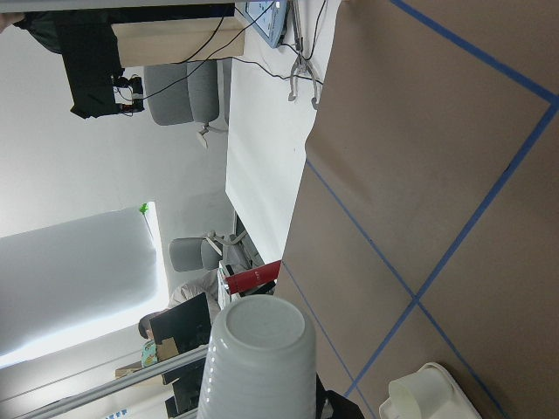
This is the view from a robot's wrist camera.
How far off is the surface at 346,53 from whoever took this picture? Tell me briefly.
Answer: Depth: 716 millimeters.
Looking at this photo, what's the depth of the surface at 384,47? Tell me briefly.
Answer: The depth is 629 millimeters.
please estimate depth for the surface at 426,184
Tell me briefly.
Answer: About 622 millimeters.
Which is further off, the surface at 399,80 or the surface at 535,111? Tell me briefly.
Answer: It's the surface at 399,80.
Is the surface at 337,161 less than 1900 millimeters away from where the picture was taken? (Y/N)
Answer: Y
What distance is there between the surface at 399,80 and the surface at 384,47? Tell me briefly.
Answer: Approximately 60 millimeters.
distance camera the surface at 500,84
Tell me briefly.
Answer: Maybe 478 millimeters.
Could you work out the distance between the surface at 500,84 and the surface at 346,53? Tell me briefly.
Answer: Around 305 millimeters, point to point.
